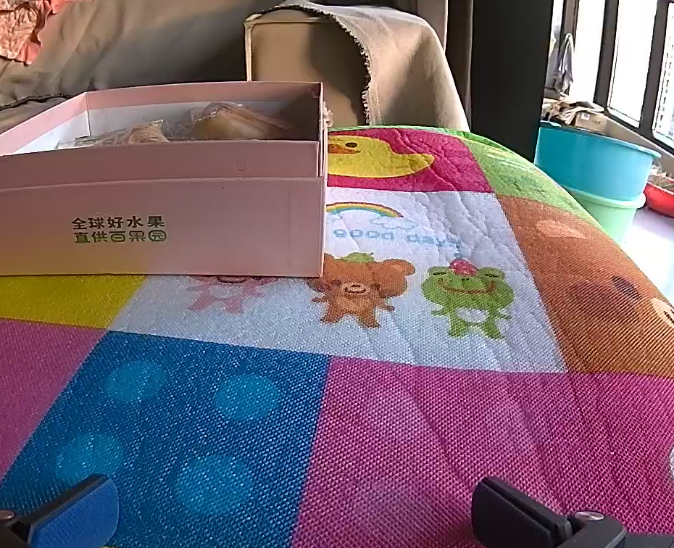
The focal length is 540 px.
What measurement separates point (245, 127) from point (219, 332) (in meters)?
0.183

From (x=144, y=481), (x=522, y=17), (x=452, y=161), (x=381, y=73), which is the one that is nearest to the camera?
(x=144, y=481)

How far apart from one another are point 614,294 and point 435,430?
144mm

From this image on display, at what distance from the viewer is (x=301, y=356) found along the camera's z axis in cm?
20.4

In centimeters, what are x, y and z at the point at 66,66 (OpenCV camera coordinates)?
(-66.5, -55.4, 117.6)

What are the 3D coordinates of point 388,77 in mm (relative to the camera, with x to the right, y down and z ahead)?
(68, -252, 655)

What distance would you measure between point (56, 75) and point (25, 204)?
3.947ft

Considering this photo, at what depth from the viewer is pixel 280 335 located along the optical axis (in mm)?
215

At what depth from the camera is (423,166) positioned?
428mm

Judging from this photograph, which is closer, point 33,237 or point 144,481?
point 144,481

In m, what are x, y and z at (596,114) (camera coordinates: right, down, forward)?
(1.697, -1.095, 3.146)

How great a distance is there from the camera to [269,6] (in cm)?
115.3

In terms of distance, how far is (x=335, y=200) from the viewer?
350mm

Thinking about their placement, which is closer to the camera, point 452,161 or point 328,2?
point 452,161

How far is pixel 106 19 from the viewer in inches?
45.32

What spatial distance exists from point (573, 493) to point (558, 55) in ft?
12.573

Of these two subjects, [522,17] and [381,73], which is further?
[522,17]

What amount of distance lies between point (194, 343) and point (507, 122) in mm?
1167

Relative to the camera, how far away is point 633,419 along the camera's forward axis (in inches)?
6.78

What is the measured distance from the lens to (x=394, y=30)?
0.635m

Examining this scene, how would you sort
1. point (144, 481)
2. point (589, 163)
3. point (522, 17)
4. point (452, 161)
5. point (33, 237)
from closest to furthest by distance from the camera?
point (144, 481), point (33, 237), point (452, 161), point (522, 17), point (589, 163)

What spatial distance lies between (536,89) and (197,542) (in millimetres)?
1290

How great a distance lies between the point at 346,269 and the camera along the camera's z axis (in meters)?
0.268
